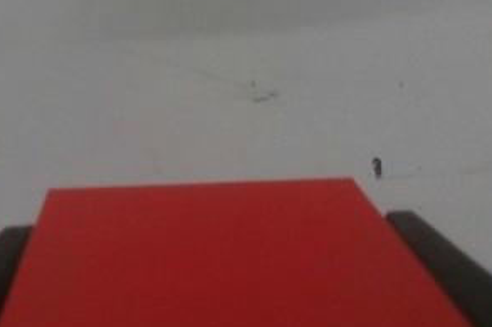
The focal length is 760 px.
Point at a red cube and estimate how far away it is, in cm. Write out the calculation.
Location: (251, 285)
Edge pixels: (14, 284), (435, 284)
Span in the image = 435 - 14 = 421 px
True span ≈ 5.3 cm
Distance = focal length · true span / span in the image = 760 · 5.3 / 421 = 9.6 cm
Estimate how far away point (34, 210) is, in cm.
17.7
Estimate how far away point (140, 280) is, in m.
0.101
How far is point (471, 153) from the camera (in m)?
0.186
